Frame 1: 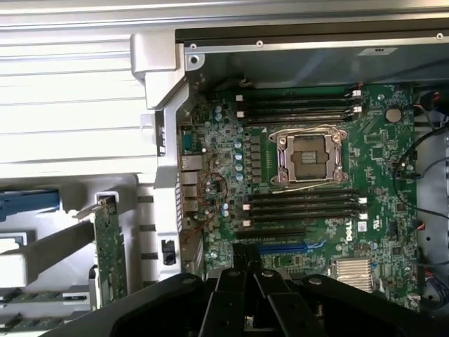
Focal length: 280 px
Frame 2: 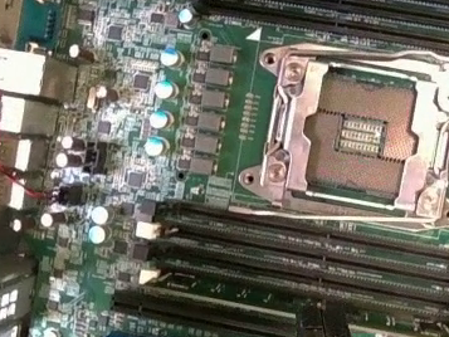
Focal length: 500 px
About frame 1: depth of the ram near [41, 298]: 357 mm.
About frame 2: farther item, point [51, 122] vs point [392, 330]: Point [51, 122].
